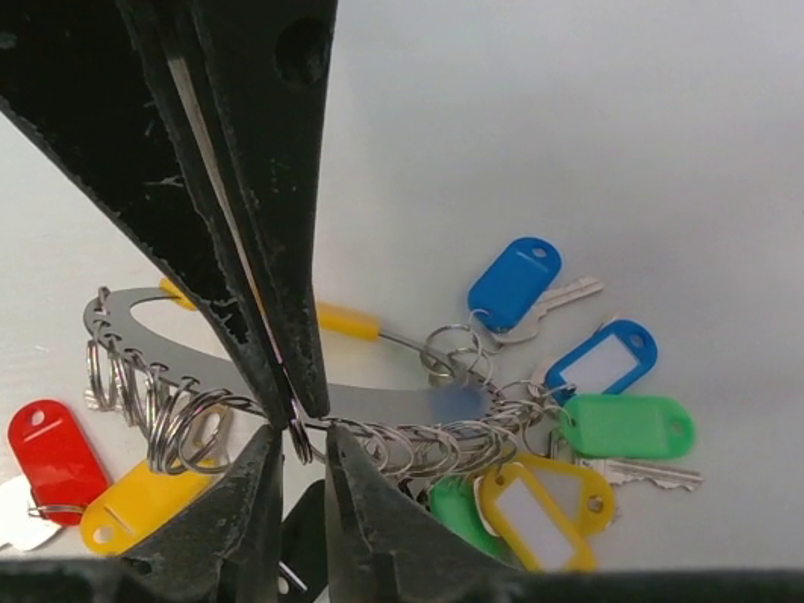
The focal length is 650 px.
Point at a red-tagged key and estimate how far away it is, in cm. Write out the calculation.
Location: (56, 458)
Edge pixels: (23, 471), (86, 440)
Span in the image = √((86 - 23)² + (471 - 440)²) = 70 px
True span ≈ 2.2 cm
Distance from the camera = focal length · true span / span in the image = 650 · 2.2 / 70 = 20.4 cm
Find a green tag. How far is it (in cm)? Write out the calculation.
Location: (613, 424)
Edge pixels: (560, 424), (694, 428)
Span in the image = √((694 - 560)² + (428 - 424)²) = 134 px
True span ≈ 4.7 cm
Distance from the camera = focal length · true span / span in the image = 650 · 4.7 / 134 = 22.8 cm
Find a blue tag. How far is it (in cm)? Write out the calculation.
Location: (506, 291)
Edge pixels: (493, 264), (535, 300)
Span in the image = √((535 - 493)² + (300 - 264)²) = 55 px
True span ≈ 2.1 cm
Distance from the camera = focal length · true span / span in the image = 650 · 2.1 / 55 = 24.8 cm
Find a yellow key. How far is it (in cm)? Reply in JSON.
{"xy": [524, 515], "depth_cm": 20.0}
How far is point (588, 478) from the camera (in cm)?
21.4
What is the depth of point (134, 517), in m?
0.21
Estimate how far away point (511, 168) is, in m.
0.28
